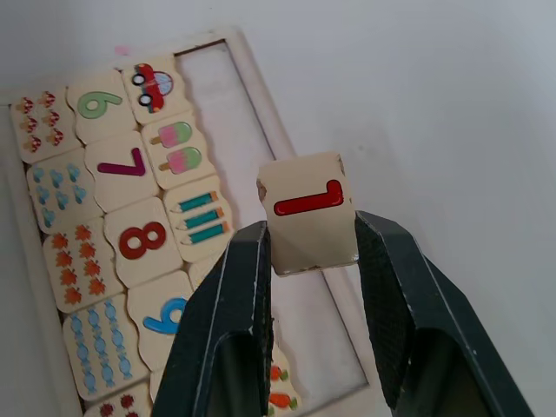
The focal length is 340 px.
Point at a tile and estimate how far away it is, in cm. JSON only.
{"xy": [304, 191], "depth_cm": 9.8}
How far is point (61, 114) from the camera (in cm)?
16.4
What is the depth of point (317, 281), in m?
0.15
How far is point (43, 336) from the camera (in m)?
0.14
